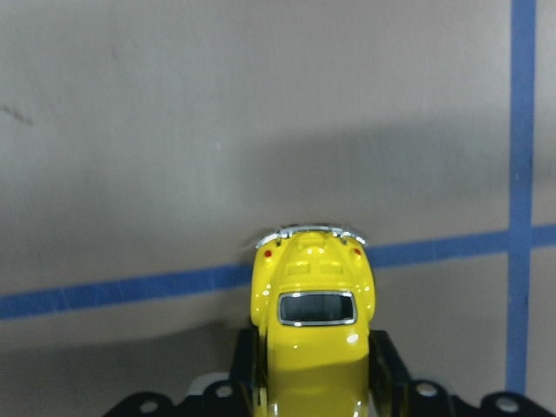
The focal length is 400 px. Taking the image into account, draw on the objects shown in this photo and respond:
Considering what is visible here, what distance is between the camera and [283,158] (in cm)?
15.1

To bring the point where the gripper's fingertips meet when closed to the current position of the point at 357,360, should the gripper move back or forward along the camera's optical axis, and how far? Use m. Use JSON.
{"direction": "back", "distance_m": 0.035}

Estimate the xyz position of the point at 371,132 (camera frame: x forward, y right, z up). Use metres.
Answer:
(0.152, 0.034, 0.029)

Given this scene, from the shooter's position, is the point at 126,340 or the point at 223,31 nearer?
the point at 223,31

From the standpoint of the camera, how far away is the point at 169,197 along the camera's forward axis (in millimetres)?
151

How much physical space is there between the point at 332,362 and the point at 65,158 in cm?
11.8

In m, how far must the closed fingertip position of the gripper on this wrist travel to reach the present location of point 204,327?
0.045

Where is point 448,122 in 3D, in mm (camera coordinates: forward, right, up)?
(155, 65, 34)

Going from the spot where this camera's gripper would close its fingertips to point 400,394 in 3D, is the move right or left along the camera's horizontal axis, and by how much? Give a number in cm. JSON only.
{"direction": "right", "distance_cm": 2.1}

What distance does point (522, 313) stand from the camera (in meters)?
0.174

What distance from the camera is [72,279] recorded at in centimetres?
15.6

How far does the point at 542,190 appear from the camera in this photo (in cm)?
16.2

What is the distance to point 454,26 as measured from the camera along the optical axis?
5.87 inches

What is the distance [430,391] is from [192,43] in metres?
0.134

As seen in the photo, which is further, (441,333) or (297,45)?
(441,333)

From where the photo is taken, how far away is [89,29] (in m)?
0.139

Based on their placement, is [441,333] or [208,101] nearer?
[208,101]

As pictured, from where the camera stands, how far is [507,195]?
0.533 ft

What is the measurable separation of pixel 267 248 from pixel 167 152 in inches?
2.00

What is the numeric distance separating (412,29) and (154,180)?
110 mm

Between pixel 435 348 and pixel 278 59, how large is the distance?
0.135 metres

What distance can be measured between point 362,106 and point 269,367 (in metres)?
0.098

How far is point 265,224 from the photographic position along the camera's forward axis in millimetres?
157

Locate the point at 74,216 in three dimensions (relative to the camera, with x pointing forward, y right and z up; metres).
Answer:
(0.150, -0.077, -0.002)

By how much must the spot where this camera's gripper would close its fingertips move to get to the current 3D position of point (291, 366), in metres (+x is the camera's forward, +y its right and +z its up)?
(-0.034, -0.009, 0.009)
